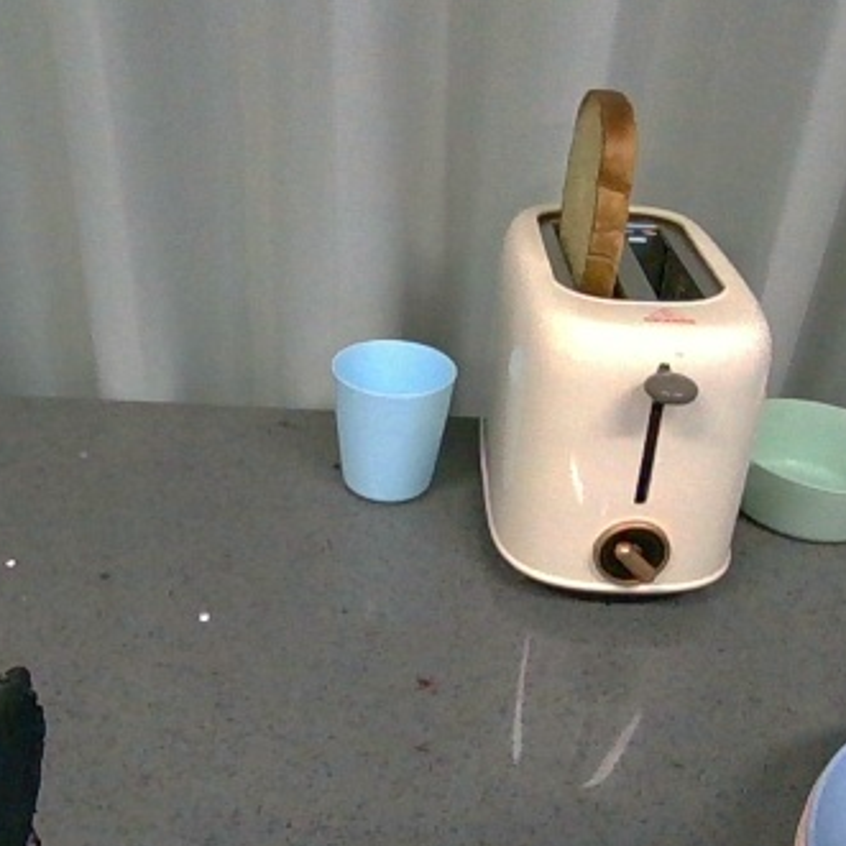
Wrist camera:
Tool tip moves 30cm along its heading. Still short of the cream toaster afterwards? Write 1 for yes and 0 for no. 1
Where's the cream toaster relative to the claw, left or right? right
